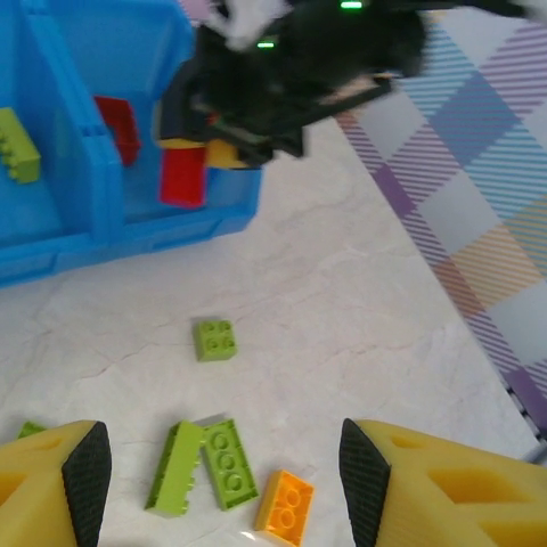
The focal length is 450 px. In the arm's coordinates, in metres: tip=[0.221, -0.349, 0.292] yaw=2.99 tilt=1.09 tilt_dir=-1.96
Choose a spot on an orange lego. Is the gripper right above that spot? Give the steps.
Orange lego: pixel (282, 517)
Going straight down, the gripper lands at: (60, 530)
Gap right in the image ~ 0.164 m
Gap up in the image ~ 0.012 m
Image right, in the arm's axes = (cos(yaw), sin(yaw)) = (cos(2.99), sin(2.99)) = (-0.989, 0.151)
Image up, in the arm's axes = (-sin(yaw), cos(yaw)) = (-0.151, -0.989)
Move = gap right * image right + gap up * image up = 0.164 * (-0.989, 0.151) + 0.012 * (-0.151, -0.989) = (-0.164, 0.013) m
Target = tip + move = (0.221, -0.349) + (-0.164, 0.013) = (0.057, -0.336) m
Distance to move = sqrt((-0.164)**2 + 0.013**2) = 0.165 m
Lined up (within 0.02 m)? 0.165 >= 0.02, so no
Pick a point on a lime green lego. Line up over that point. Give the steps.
Lime green lego: pixel (6, 131)
Going straight down, the gripper lands at: (60, 530)
Gap right in the image ~ -0.109 m
Gap up in the image ~ 0.304 m
Image right, in the arm's axes = (cos(yaw), sin(yaw)) = (cos(2.99), sin(2.99)) = (-0.989, 0.151)
Image up, in the arm's axes = (-sin(yaw), cos(yaw)) = (-0.151, -0.989)
Move = gap right * image right + gap up * image up = -0.109 * (-0.989, 0.151) + 0.304 * (-0.151, -0.989) = (0.062, -0.317) m
Target = tip + move = (0.221, -0.349) + (0.062, -0.317) = (0.283, -0.666) m
Distance to move = sqrt(0.062**2 + (-0.317)**2) = 0.323 m
Lined up to begin with (within 0.02 m)? 0.323 >= 0.02, so no
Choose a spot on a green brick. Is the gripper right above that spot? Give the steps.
Green brick: pixel (234, 484)
Going straight down, the gripper lands at: (60, 530)
Gap right in the image ~ 0.125 m
Gap up in the image ~ 0.034 m
Image right, in the arm's axes = (cos(yaw), sin(yaw)) = (cos(2.99), sin(2.99)) = (-0.989, 0.151)
Image up, in the arm's axes = (-sin(yaw), cos(yaw)) = (-0.151, -0.989)
Move = gap right * image right + gap up * image up = 0.125 * (-0.989, 0.151) + 0.034 * (-0.151, -0.989) = (-0.129, -0.015) m
Target = tip + move = (0.221, -0.349) + (-0.129, -0.015) = (0.092, -0.364) m
Distance to move = sqrt((-0.129)**2 + (-0.015)**2) = 0.130 m
Lined up (within 0.02 m)? 0.130 >= 0.02, so no
